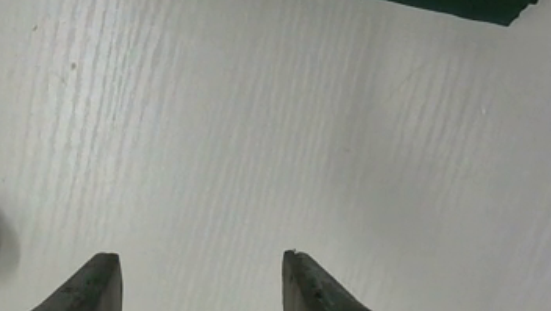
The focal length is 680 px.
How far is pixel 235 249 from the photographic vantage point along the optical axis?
0.272 m

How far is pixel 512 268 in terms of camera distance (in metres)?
0.263

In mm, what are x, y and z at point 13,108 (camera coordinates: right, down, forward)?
(-107, -19, 266)

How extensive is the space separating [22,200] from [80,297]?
184 mm

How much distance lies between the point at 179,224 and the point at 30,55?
8.9cm

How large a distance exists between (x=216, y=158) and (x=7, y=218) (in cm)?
9.6

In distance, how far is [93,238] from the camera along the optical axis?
0.277 meters

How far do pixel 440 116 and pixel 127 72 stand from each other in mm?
118

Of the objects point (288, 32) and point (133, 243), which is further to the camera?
point (133, 243)

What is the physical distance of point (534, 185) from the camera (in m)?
0.255

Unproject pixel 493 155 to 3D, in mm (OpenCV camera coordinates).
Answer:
(78, 0, 254)

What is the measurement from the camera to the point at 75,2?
0.254 meters

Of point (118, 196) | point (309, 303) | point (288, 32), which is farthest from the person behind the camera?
point (118, 196)

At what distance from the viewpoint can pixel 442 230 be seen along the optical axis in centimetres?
26.2

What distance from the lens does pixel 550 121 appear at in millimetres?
249

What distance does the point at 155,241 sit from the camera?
0.901 feet

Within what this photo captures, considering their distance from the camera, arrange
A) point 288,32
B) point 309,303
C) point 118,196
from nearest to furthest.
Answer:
point 309,303, point 288,32, point 118,196

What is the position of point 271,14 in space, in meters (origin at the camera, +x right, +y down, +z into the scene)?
(-0.002, -0.051, 0.248)

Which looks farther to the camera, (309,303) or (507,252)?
(507,252)

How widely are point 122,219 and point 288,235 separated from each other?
0.224 feet

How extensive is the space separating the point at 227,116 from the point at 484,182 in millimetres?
98

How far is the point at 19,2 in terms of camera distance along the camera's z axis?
0.839ft
